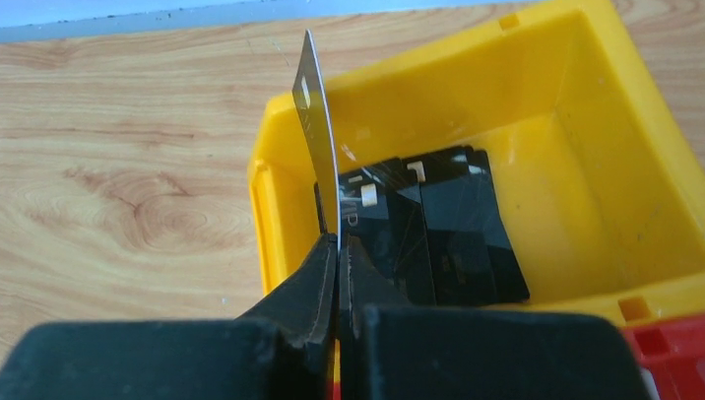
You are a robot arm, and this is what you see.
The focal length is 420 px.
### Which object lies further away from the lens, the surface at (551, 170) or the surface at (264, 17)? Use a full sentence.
Given the surface at (551, 170) and the surface at (264, 17), the farther one from the lens is the surface at (264, 17).

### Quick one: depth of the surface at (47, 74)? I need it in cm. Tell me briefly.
The surface at (47, 74) sits 37.4 cm from the camera.

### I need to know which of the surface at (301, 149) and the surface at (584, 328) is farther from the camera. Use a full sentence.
When the surface at (301, 149) and the surface at (584, 328) are compared by camera distance, the farther is the surface at (301, 149).

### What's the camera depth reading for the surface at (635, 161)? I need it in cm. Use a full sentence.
From the lens, the surface at (635, 161) is about 15.5 cm away.

